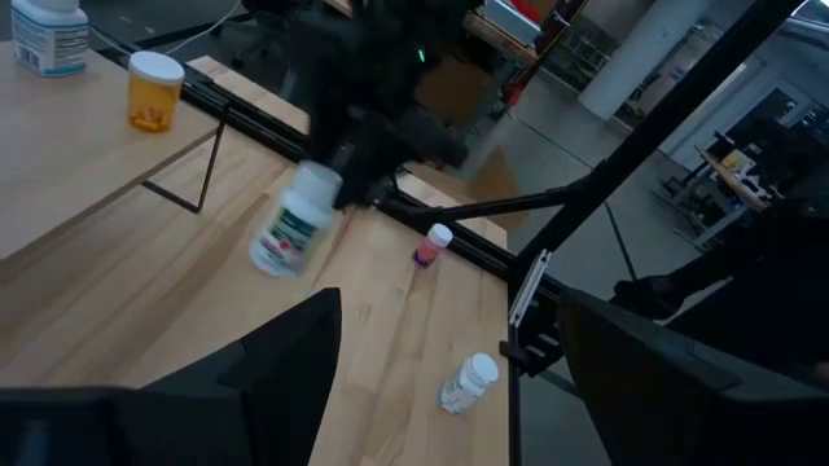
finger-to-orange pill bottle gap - 41.9 cm
